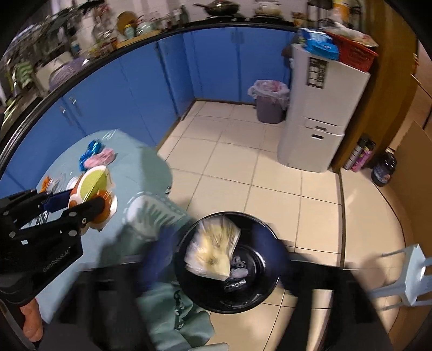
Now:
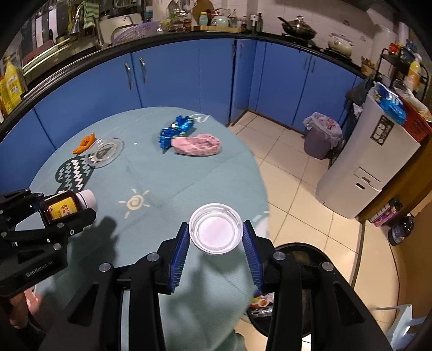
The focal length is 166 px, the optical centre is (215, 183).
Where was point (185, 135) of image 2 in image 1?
[98, 154]
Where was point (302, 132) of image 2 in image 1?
[253, 103]
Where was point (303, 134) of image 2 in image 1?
[254, 105]
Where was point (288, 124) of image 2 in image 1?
[236, 99]
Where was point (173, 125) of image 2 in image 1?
[87, 151]
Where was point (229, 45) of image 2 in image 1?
[153, 50]
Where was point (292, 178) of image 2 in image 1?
[250, 150]
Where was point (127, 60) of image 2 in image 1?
[62, 103]
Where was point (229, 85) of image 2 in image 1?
[165, 84]
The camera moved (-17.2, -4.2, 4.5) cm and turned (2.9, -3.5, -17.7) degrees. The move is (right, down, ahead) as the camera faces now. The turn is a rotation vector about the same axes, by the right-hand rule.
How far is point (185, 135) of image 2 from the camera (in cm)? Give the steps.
Same point in image 1: (98, 154)
Lens distortion: too large to triangulate
Depth ~ 29.8 cm
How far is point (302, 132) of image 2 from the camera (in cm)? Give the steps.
Same point in image 1: (253, 103)
Lens distortion: too large to triangulate
Depth ~ 129.6 cm
